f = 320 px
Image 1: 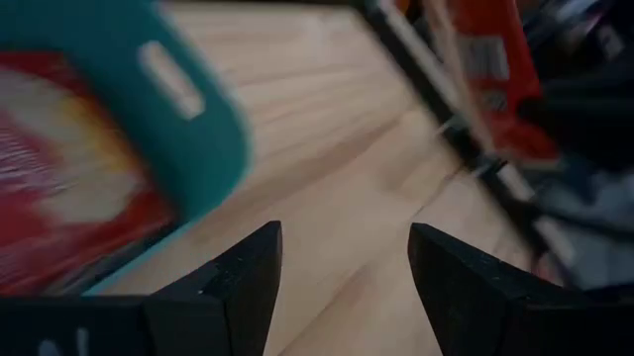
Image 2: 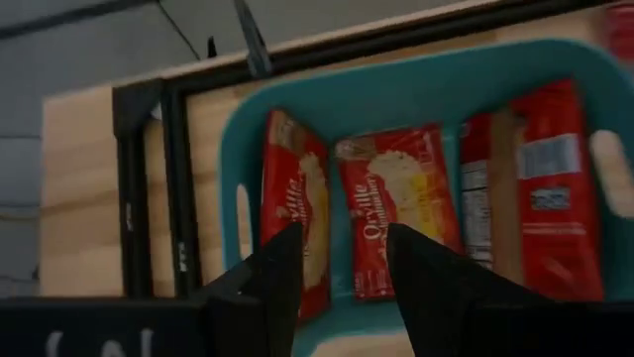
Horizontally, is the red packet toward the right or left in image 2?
Right.

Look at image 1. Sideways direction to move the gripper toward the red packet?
Left.

